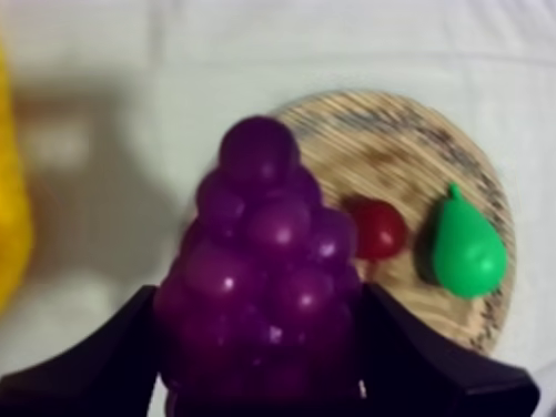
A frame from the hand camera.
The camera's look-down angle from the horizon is 76°.
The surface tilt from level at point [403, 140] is 9°.
